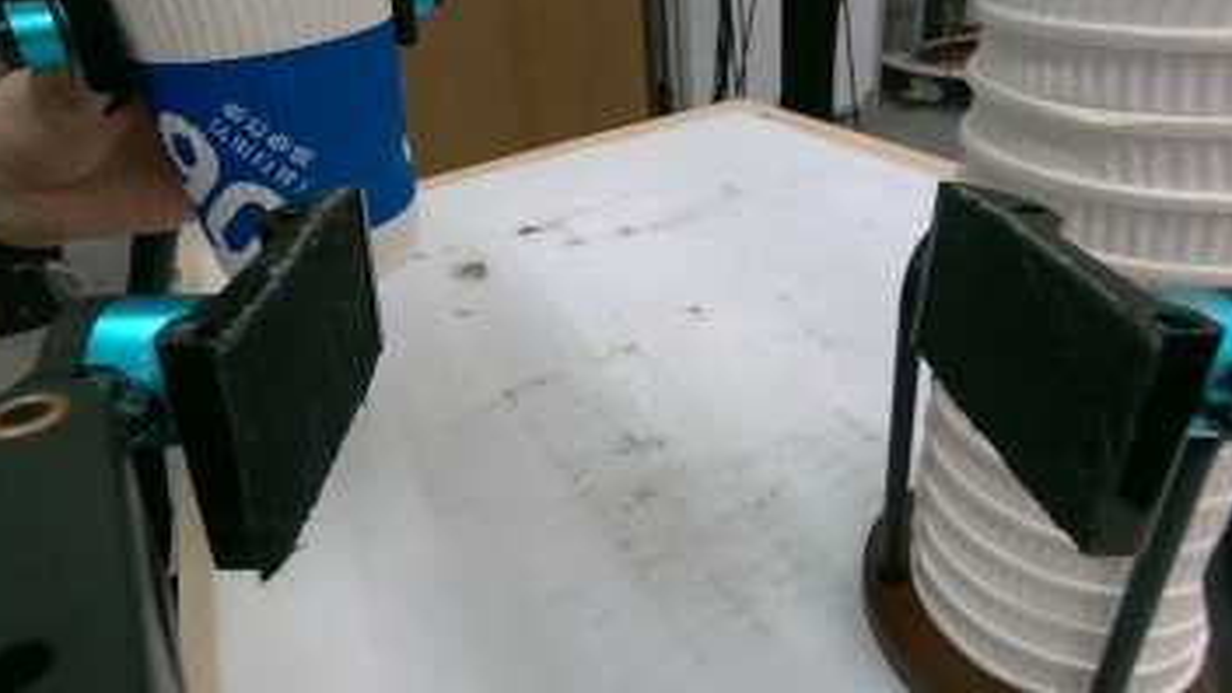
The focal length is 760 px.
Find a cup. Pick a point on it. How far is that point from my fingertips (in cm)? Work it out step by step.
Where the fingertips would meet: pixel (647, 330), depth ≈ 11.2 cm
Cup: pixel (257, 15), depth ≈ 16.6 cm
Forward = object depth − fingertip depth = 16.6 − 11.2 = 5.4 cm
Right of the fingertips ≈ -8.1 cm
Down from the fingertips ≈ -6.5 cm
Distance = √(forward² + right² + down²) = √(5.4² + (-8.1)² + (-6.5)²) = 11.7 cm
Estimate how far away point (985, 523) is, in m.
0.196
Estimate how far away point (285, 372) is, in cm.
8.3
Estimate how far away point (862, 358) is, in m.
0.372
